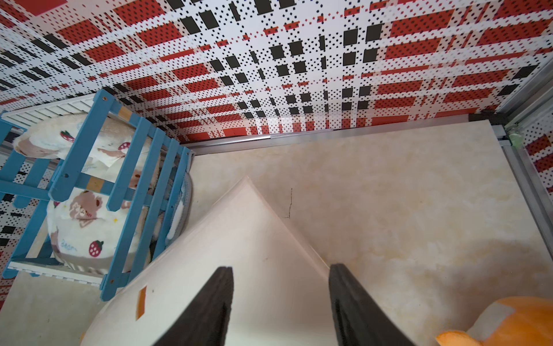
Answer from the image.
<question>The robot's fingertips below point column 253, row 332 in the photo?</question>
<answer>No</answer>
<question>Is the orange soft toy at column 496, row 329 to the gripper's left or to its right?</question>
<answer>Right</answer>
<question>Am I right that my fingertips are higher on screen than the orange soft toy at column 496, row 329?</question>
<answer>Yes</answer>
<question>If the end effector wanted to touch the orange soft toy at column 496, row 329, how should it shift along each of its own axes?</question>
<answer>0.227 meters to the right, 0.143 meters down and 0.051 meters forward</answer>
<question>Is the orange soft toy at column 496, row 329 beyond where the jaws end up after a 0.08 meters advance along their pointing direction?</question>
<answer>No</answer>
